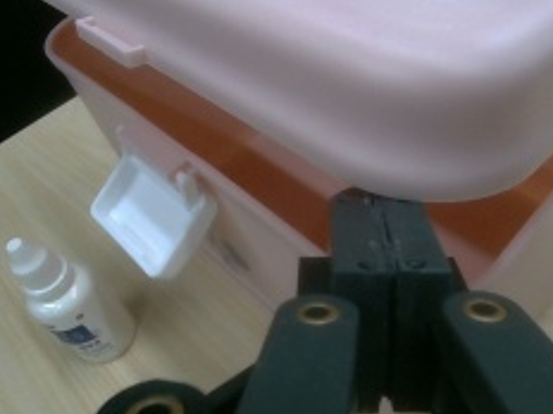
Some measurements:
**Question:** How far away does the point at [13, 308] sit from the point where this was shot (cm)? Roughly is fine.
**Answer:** approximately 31 cm

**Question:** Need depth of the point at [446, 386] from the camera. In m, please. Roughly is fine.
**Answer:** approximately 0.07 m

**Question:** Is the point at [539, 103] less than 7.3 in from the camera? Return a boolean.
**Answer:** true

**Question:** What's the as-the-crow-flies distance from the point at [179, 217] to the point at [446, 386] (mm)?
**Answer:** approximately 117 mm

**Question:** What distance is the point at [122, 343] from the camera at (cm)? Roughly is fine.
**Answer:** approximately 27 cm

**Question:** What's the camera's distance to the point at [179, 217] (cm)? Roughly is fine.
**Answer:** approximately 17 cm

